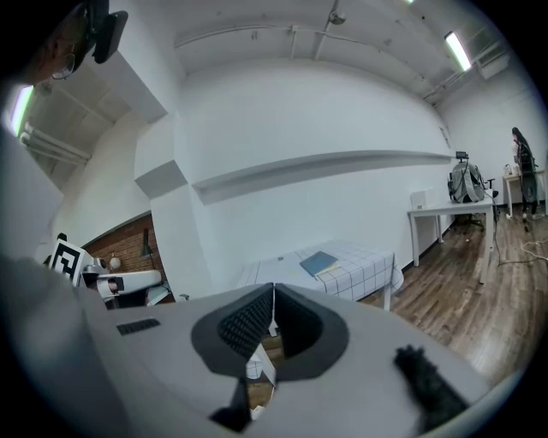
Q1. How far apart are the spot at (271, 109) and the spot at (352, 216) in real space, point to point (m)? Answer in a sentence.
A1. Between the spot at (271, 109) and the spot at (352, 216), the distance is 1.211 m.

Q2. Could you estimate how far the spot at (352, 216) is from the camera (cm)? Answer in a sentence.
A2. The z-distance from the camera to the spot at (352, 216) is 110.5 cm.

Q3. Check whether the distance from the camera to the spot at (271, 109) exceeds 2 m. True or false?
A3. False.

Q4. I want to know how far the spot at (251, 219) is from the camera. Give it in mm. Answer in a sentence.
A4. The estimated depth of the spot at (251, 219) from the camera is 1039 mm.

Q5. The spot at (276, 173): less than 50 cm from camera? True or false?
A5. False.

